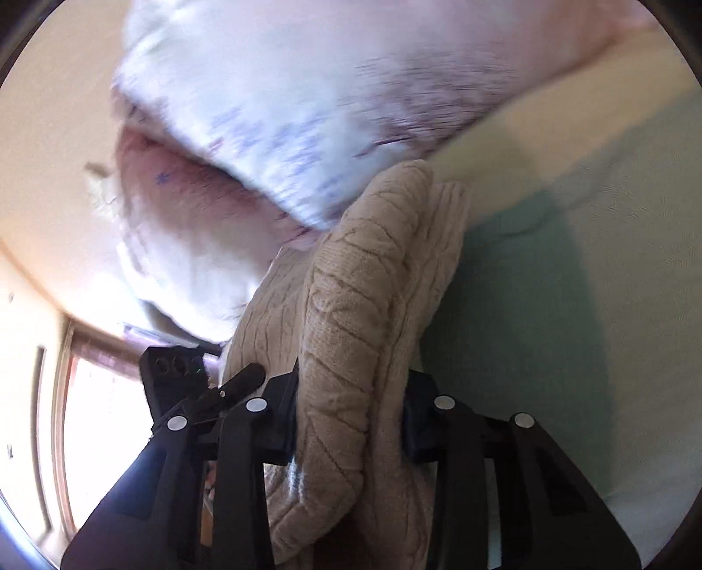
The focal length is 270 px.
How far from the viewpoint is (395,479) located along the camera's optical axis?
0.230 ft

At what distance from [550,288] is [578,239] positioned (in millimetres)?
26

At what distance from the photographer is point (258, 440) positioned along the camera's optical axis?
0.065 m

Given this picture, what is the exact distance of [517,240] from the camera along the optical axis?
11.2 centimetres

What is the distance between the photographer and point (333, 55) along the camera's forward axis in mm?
122

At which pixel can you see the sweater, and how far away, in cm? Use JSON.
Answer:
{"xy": [373, 280], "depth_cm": 8.9}

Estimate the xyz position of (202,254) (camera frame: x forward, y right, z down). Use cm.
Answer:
(34.0, -20.3, -4.8)

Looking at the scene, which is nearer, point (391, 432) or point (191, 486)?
point (191, 486)

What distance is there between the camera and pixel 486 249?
5.06 inches

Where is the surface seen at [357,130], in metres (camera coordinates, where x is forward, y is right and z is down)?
(0.157, 0.007, -0.104)

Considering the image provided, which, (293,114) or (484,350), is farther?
(293,114)

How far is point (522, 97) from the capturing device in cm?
10.8

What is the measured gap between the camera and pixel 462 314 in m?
0.131

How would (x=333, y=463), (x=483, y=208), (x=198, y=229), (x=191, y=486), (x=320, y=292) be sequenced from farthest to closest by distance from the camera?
1. (x=198, y=229)
2. (x=483, y=208)
3. (x=320, y=292)
4. (x=333, y=463)
5. (x=191, y=486)

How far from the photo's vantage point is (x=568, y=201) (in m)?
0.088

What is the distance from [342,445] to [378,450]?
0.040ft

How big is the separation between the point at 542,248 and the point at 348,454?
0.377 feet

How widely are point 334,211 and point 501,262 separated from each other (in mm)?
175
